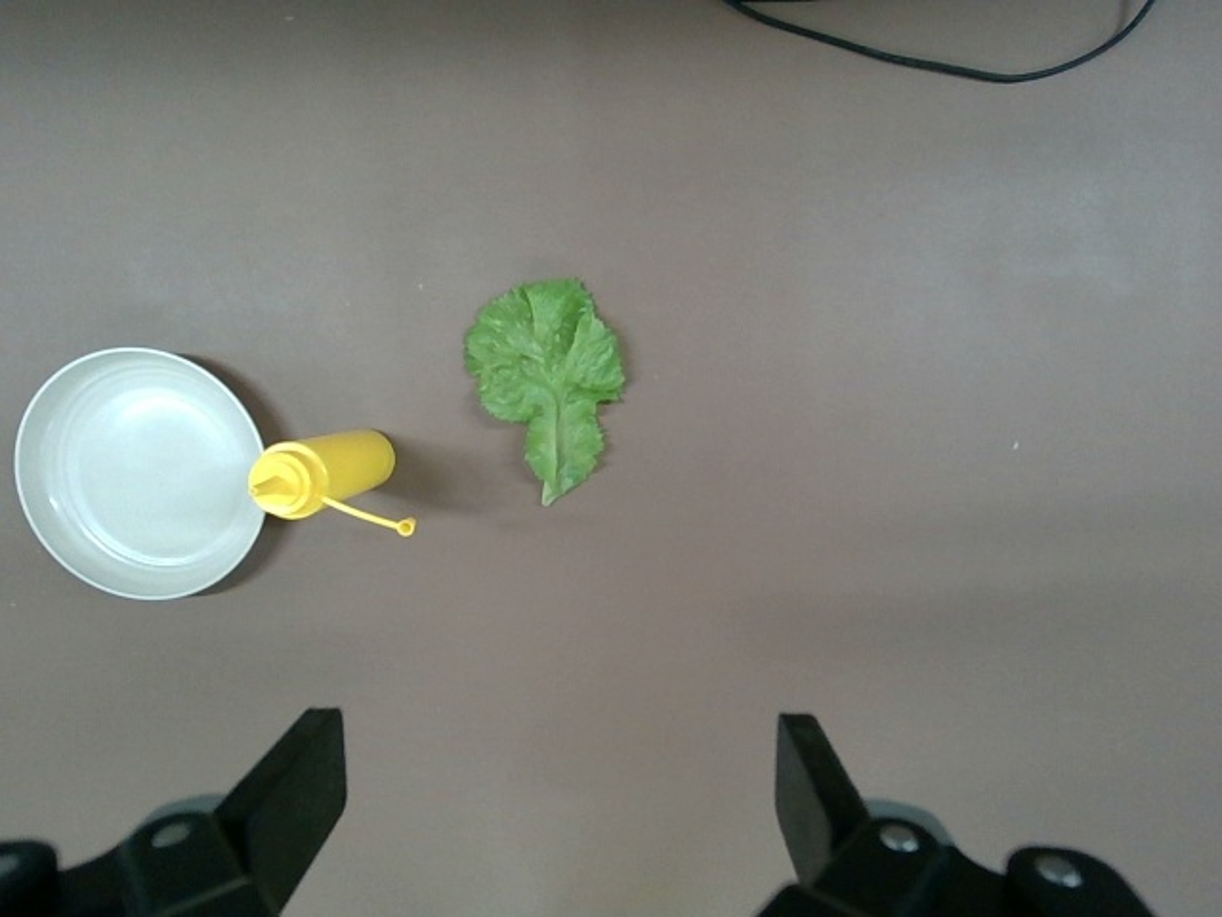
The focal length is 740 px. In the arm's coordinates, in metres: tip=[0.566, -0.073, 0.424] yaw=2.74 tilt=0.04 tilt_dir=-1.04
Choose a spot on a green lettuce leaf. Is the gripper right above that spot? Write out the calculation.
Green lettuce leaf: at (545, 363)
Where the gripper would land: (613, 485)
Error right in the image ≈ -0.050 m
Error up in the image ≈ 0.096 m
Image right, in the arm's axes = (cos(yaw), sin(yaw)) = (cos(2.74), sin(2.74)) = (-0.920, 0.391)
Image up, in the arm's axes = (-sin(yaw), cos(yaw)) = (-0.391, -0.920)
Move = error right * image right + error up * image up = -0.050 * (-0.920, 0.391) + 0.096 * (-0.391, -0.920) = (0.008, -0.108) m
Goal = tip + move = (0.566, -0.073) + (0.008, -0.108) = (0.574, -0.181) m
Distance to move = sqrt(0.008^2 + (-0.108)^2) = 0.108 m
Lined up (within 0.02 m)? 0.108 >= 0.02, so no
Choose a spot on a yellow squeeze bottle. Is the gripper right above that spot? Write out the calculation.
Yellow squeeze bottle: at (302, 476)
Where the gripper would land: (613, 485)
Error right in the image ≈ -0.182 m
Error up in the image ≈ 0.027 m
Image right, in the arm's axes = (cos(yaw), sin(yaw)) = (cos(2.74), sin(2.74)) = (-0.920, 0.391)
Image up, in the arm's axes = (-sin(yaw), cos(yaw)) = (-0.391, -0.920)
Move = error right * image right + error up * image up = -0.182 * (-0.920, 0.391) + 0.027 * (-0.391, -0.920) = (0.157, -0.096) m
Goal = tip + move = (0.566, -0.073) + (0.157, -0.096) = (0.723, -0.169) m
Distance to move = sqrt(0.157^2 + (-0.096)^2) = 0.184 m
Lined up (within 0.02 m)? 0.184 >= 0.02, so no
